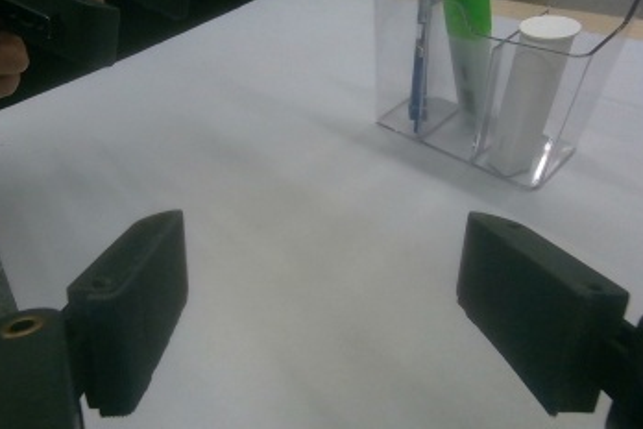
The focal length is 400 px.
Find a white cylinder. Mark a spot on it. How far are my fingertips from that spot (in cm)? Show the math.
Where the fingertips would meet: at (317, 230), depth: about 11.2 cm
White cylinder: at (549, 32), depth: about 19.4 cm
Forward = object depth - fingertip depth = 19.4 - 11.2 = 8.2 cm
Right of the fingertips: about 12.0 cm
Down from the fingertips: about -9.2 cm
Distance = sqrt(forward^2 + right^2 + down^2) = sqrt(8.2^2 + 12.0^2 + (-9.2)^2) = 17.2 cm
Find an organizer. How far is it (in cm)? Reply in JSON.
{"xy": [497, 98], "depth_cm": 22.3}
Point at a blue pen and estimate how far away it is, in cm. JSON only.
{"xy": [418, 113], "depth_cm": 27.6}
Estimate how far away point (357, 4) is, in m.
0.49
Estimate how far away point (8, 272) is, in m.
0.26
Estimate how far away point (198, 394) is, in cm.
18.7
